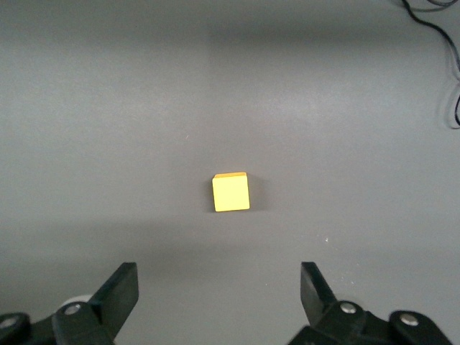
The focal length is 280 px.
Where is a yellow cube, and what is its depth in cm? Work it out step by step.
Pixel: (231, 190)
Edge pixels: (229, 173), (232, 210)
Size in pixels = √((232 − 229)² + (210 − 173)²) = 37 px
Actual size ≈ 5.4 cm
Depth = focal length × actual size / size in pixels = 280 × 5.4 / 37 = 40.9 cm
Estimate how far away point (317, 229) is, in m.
0.459
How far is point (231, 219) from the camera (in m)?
0.460
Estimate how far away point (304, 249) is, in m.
0.463
